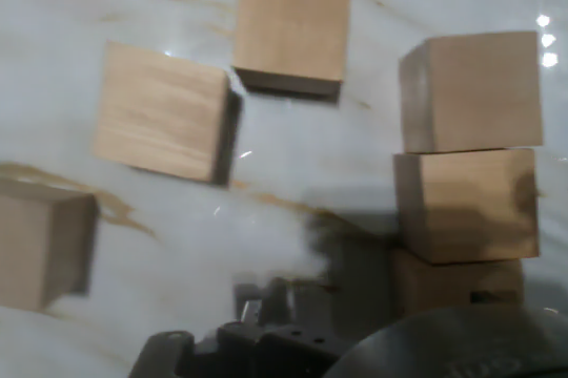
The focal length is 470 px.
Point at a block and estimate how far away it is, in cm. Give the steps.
Position in the image: (469, 74)
Edge pixels: (401, 97), (538, 88)
Apparent size = √((538 - 401)² + (97 - 88)²) = 137 px
Actual size ≈ 7.5 cm
Distance = focal length · actual size / apparent size = 470 · 7.5 / 137 = 25.7 cm
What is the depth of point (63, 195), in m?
0.274
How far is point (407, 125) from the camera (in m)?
0.291
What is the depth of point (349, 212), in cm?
31.0
